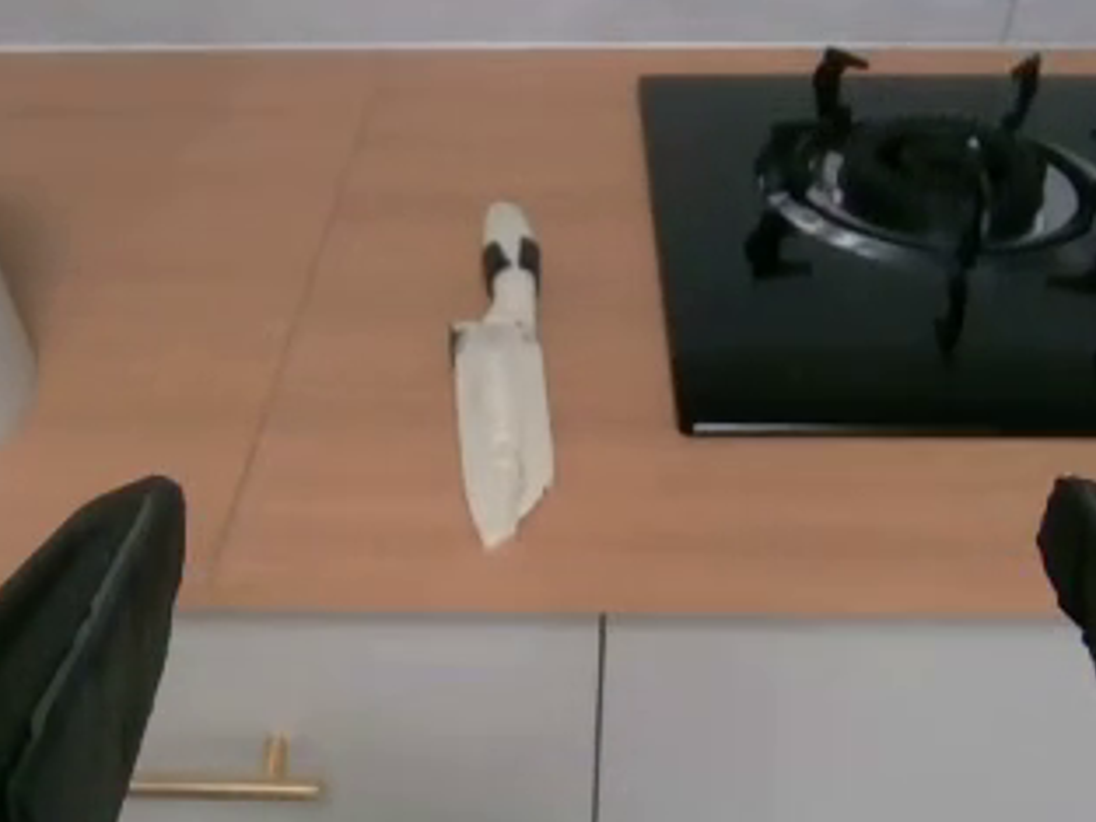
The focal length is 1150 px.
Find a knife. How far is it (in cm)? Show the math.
Position in the image: (509, 449)
Edge pixels: (457, 378), (544, 372)
Apparent size = √((544 - 457)² + (378 - 372)²) = 87 px
Actual size ≈ 4.1 cm
Depth = focal length · actual size / apparent size = 1150 · 4.1 / 87 = 54.2 cm
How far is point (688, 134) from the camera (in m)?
0.743
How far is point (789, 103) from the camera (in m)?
0.779
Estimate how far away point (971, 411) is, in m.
0.525
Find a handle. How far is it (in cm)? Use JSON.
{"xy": [274, 785], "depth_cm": 54.1}
